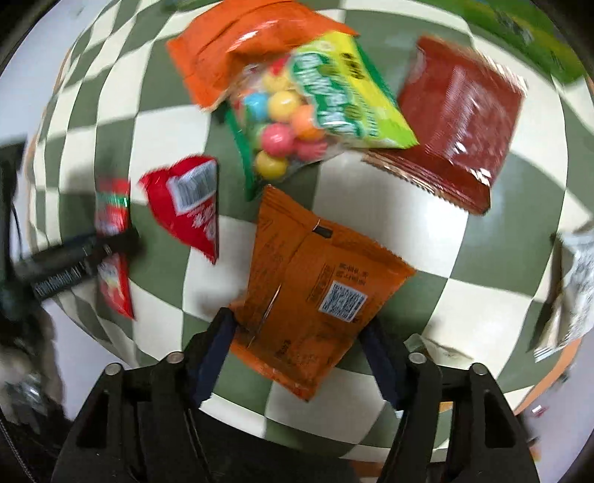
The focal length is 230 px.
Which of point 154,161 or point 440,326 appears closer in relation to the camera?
point 440,326

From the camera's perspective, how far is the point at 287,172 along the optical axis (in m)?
0.12

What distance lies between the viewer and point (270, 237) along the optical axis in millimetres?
108

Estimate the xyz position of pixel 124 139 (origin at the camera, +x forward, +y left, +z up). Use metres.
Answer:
(0.156, 0.161, 0.099)

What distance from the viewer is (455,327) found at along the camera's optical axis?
0.12 meters

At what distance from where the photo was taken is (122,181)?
0.540 ft

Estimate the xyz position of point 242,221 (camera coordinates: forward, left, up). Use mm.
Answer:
(142, 34, 13)

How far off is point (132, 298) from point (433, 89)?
0.990 ft

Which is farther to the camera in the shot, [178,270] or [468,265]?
[178,270]

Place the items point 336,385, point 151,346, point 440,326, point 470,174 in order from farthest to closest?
point 151,346 > point 336,385 > point 440,326 > point 470,174

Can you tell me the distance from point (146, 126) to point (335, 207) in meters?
0.17

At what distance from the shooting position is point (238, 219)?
14.3 centimetres

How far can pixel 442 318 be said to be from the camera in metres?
0.12

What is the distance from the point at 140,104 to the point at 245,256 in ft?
0.57

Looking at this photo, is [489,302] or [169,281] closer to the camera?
[489,302]

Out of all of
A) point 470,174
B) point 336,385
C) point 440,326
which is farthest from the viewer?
point 336,385

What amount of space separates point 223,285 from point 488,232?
17.7 cm

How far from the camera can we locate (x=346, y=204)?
0.12m

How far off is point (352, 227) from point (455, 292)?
3.00 inches

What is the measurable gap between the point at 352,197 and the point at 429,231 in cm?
4.6

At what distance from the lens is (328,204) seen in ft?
0.40

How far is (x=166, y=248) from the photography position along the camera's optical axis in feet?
0.54

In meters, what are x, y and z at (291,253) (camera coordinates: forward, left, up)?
(0.107, 0.003, -0.005)
